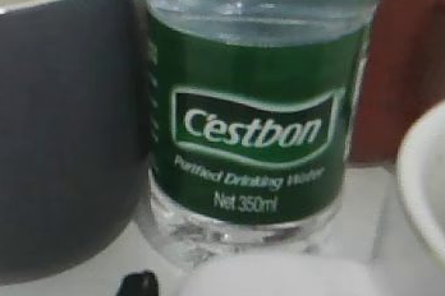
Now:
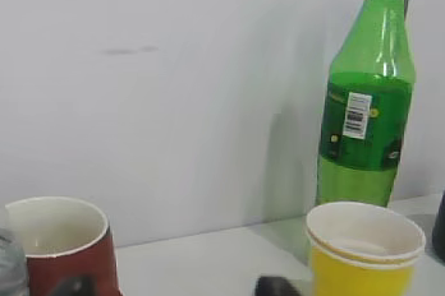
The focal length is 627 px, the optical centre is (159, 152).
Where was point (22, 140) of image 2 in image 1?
out of view
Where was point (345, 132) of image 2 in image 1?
out of view
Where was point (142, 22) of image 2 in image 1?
out of view
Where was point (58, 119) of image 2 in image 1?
out of view
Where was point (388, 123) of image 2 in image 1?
out of view
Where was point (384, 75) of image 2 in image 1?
out of view
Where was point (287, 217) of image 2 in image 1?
out of view
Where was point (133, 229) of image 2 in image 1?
out of view
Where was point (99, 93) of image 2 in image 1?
out of view
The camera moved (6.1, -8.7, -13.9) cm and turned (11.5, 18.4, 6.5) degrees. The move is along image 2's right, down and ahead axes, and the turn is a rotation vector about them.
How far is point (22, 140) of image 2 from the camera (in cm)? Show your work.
Same point in image 1: out of view, so can't triangulate
Depth ≈ 46.1 cm
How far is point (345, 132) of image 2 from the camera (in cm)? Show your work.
Same point in image 1: out of view, so can't triangulate
Depth ≈ 45.2 cm
